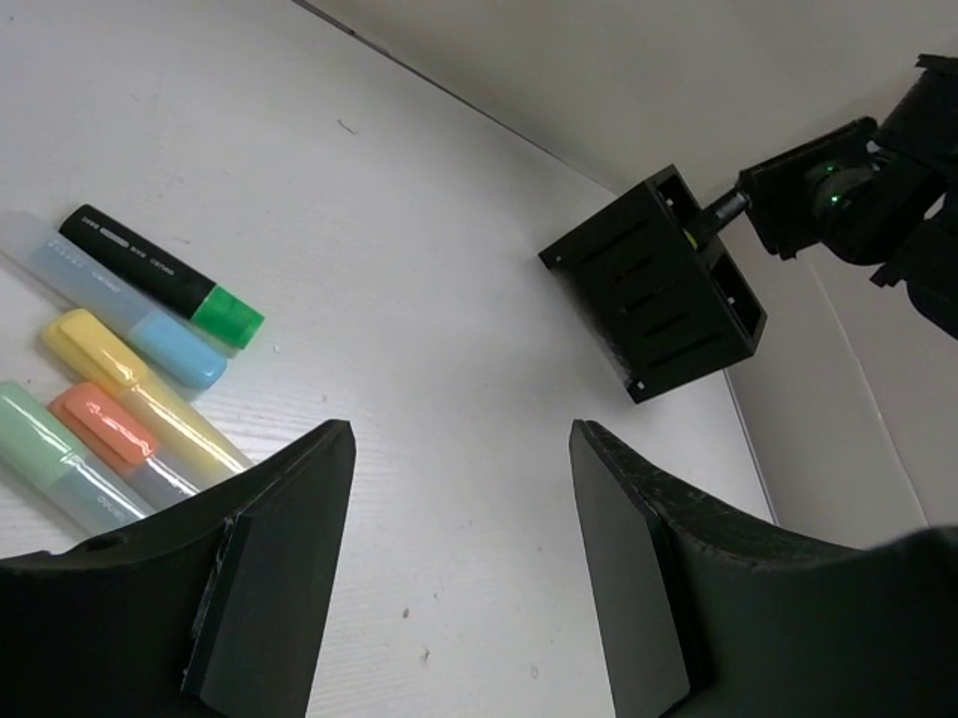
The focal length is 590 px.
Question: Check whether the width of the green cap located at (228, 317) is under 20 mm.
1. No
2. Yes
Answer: 1. No

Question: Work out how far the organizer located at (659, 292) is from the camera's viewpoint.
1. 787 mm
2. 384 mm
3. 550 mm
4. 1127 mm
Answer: 3. 550 mm

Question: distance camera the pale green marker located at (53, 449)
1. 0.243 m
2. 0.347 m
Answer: 1. 0.243 m

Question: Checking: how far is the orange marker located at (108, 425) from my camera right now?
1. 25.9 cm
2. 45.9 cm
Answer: 1. 25.9 cm

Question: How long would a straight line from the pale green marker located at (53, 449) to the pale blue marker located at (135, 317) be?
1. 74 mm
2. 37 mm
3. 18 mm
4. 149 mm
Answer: 1. 74 mm

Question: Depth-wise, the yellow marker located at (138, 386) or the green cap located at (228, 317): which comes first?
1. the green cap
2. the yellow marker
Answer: 2. the yellow marker

